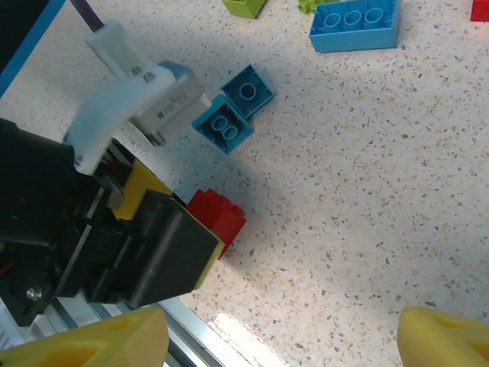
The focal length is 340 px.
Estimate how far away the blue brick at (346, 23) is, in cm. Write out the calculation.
Actual size: about 6.6 cm
Opposite edges: (312, 26), (398, 20)
Apparent size = sqrt((398 - 312)^2 + (26 - 20)^2) = 86 px
Depth = focal length * actual size / apparent size = 340 * 6.6 / 86 = 26.1 cm
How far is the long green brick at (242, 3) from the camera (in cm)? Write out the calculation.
Actual size: about 3.8 cm
Opposite edges: (224, 3), (263, 3)
Apparent size = 263 - 224 = 39 px
Depth = focal length * actual size / apparent size = 340 * 3.8 / 39 = 33.1 cm
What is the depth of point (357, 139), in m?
0.24
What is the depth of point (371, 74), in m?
0.26
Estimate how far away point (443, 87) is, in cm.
23.1
